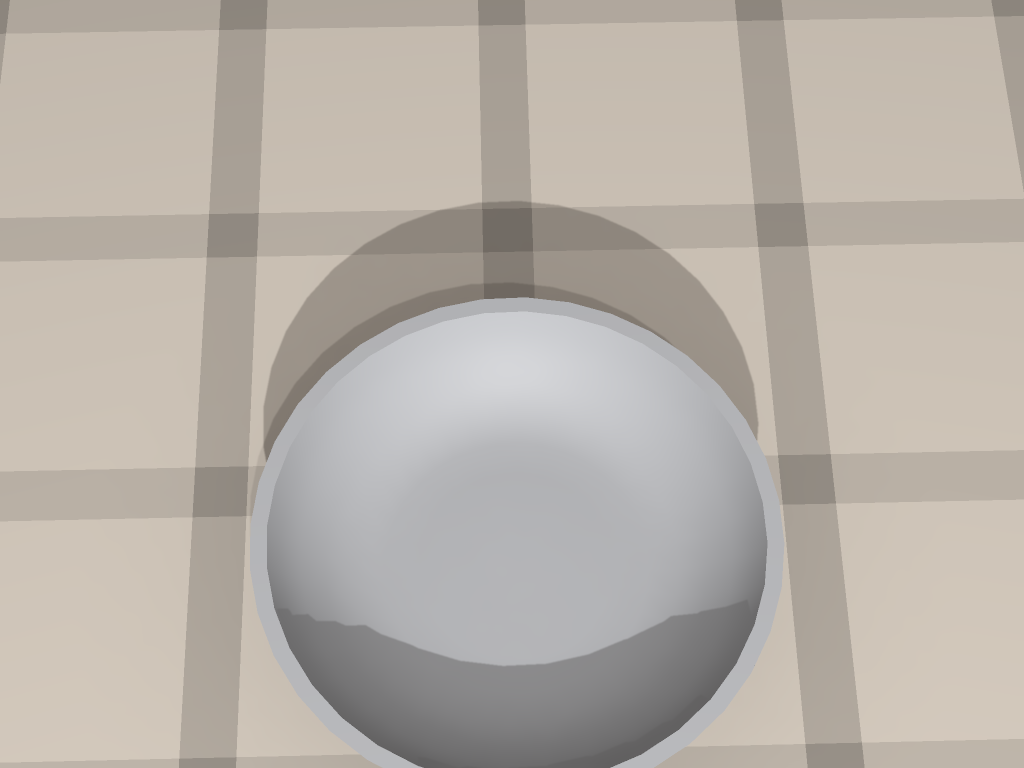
<question>what depth is the bowl at column 516, row 543 at
(A) 33.2 cm (B) 7.2 cm (C) 3.4 cm (D) 15.5 cm</question>
<answer>A</answer>
<question>what depth is point column 763, row 708 at
(A) 52.3 cm (B) 32.3 cm (C) 84.4 cm (D) 20.0 cm</question>
<answer>B</answer>
<question>what depth is point column 4, row 601 at
(A) 16.8 cm (B) 33.1 cm</question>
<answer>B</answer>
<question>what depth is point column 569, row 545 at
(A) 116.7 cm (B) 33.2 cm (C) 62.3 cm</question>
<answer>B</answer>
<question>what depth is point column 422, row 71 at
(A) 59.5 cm (B) 38.2 cm</question>
<answer>B</answer>
<question>what depth is point column 15, row 600 at
(A) 104.3 cm (B) 185.0 cm (C) 33.1 cm (D) 58.8 cm</question>
<answer>C</answer>
<question>Report the depth value at point column 416, row 351.
(A) 226.7 cm (B) 119.9 cm (C) 63.4 cm (D) 33.5 cm</question>
<answer>D</answer>
<question>Quick one: depth of point column 565, row 589?
(A) 20.2 cm (B) 12.4 cm (C) 53.4 cm (D) 32.9 cm</question>
<answer>D</answer>
